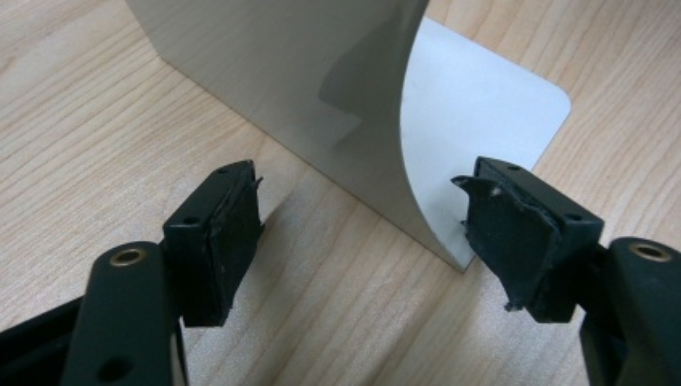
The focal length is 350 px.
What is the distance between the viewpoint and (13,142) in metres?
0.122

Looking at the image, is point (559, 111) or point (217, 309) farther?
point (559, 111)

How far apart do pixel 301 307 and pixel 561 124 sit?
0.110 meters

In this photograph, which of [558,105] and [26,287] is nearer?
[26,287]

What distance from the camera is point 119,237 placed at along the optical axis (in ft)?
0.350

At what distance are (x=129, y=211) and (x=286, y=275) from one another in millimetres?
56

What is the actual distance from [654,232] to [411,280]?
77 mm

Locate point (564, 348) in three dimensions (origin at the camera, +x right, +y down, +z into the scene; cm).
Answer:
(6.0, 4.1, 9.2)

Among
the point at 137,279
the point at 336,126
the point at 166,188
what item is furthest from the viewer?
the point at 166,188

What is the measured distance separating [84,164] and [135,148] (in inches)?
0.68

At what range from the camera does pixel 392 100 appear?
62mm

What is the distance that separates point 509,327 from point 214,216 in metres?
0.082

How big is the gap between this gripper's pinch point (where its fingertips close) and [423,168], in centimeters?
2.1

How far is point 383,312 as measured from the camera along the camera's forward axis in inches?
3.80

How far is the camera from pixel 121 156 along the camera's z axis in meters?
0.119

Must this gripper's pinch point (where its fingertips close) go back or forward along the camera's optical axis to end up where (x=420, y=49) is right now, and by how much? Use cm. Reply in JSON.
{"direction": "forward", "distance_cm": 2.8}

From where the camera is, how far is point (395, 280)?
100mm

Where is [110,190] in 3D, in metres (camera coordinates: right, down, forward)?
(-0.076, -0.001, 0.114)

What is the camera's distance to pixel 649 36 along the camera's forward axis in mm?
144

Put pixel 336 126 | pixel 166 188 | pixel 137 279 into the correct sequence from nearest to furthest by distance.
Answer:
pixel 137 279
pixel 336 126
pixel 166 188

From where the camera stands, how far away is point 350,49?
0.059m

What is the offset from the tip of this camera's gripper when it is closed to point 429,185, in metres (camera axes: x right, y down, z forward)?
(0.019, -0.004, 0.001)

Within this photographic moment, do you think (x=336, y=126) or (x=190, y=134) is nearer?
(x=336, y=126)

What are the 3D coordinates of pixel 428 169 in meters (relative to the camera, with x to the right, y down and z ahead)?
(0.029, -0.008, 0.116)

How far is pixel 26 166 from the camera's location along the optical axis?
11.8cm

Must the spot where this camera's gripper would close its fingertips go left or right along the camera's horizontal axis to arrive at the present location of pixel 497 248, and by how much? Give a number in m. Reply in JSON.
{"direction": "right", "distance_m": 0.027}

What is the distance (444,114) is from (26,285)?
0.142 metres
